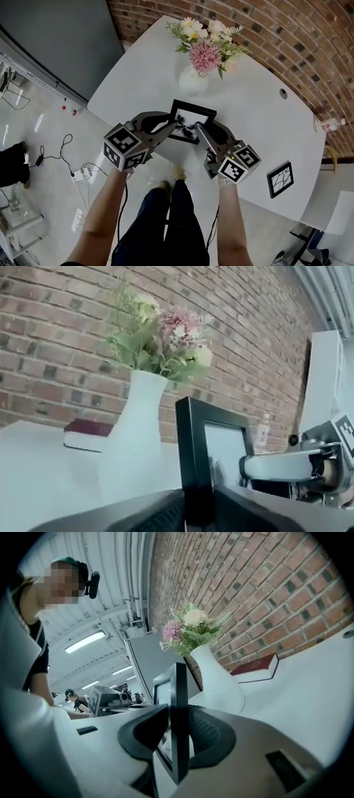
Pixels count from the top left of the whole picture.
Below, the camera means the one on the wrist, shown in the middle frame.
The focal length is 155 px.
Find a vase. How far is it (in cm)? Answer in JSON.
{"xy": [135, 433], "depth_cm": 20.5}
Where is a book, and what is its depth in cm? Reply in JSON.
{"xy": [88, 435], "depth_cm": 33.4}
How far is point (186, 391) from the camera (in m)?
0.664
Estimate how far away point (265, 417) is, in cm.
85.8
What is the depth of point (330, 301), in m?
1.409
